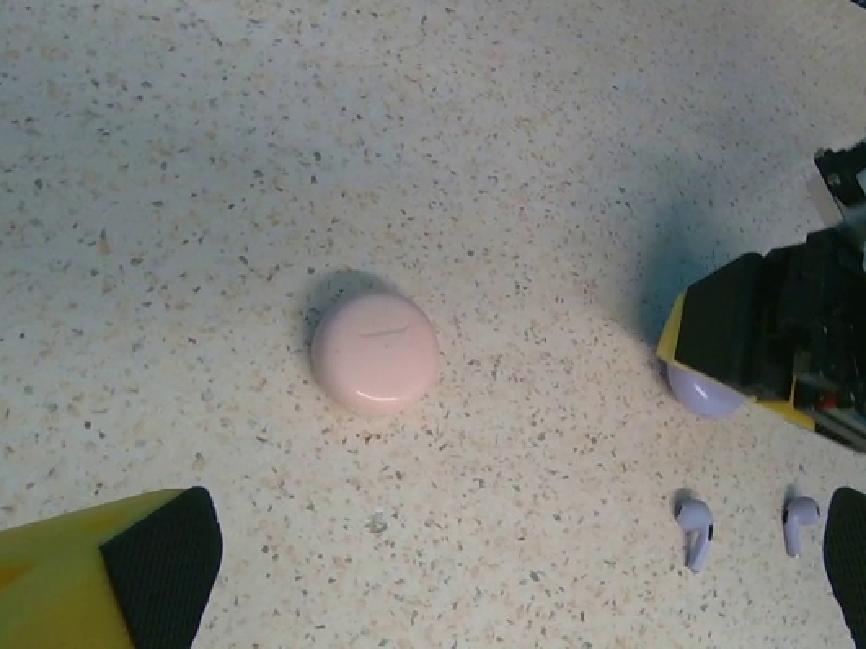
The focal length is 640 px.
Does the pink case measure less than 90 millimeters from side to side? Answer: yes
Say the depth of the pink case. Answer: roughly 238 millimeters
